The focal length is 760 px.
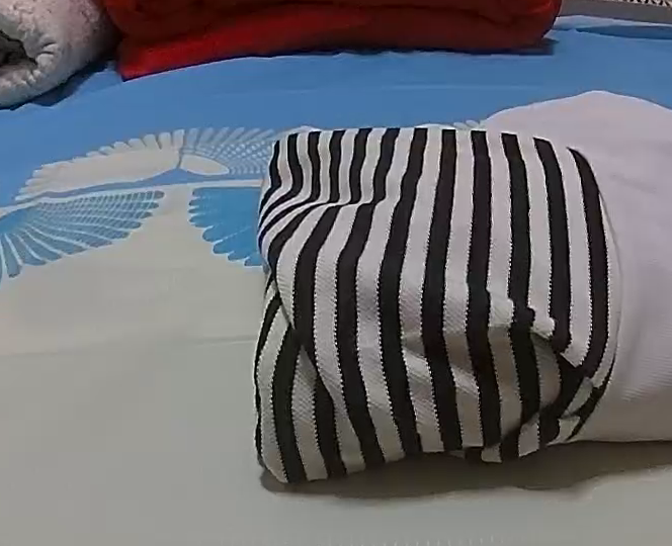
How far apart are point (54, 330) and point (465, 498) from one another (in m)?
0.25

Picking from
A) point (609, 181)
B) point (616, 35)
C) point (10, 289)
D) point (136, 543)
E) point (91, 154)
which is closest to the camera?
point (136, 543)

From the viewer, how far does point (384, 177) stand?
1.199 ft

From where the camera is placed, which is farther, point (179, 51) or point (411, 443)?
point (179, 51)

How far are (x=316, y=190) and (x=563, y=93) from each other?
0.50 metres

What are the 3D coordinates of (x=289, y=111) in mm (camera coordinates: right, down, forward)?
(-44, -162, 739)

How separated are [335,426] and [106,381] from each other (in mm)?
139

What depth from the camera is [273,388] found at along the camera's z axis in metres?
0.29

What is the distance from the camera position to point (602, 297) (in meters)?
0.29

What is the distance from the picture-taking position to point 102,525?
28.1cm

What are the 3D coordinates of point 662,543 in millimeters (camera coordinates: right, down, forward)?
(132, 101, 265)

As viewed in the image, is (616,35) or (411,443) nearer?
(411,443)

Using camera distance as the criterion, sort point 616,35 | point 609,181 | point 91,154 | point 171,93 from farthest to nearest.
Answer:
1. point 616,35
2. point 171,93
3. point 91,154
4. point 609,181

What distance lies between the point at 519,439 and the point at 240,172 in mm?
377

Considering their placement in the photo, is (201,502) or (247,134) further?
(247,134)

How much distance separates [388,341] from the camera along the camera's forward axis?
28.1cm

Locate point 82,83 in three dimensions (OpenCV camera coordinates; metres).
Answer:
(-0.320, -0.257, 0.922)

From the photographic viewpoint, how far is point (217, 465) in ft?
1.02

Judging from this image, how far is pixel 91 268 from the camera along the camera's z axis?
0.47 meters

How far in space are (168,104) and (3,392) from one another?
47.5 centimetres

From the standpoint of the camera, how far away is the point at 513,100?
30.33 inches

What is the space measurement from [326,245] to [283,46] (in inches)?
26.82

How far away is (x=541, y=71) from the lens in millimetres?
886
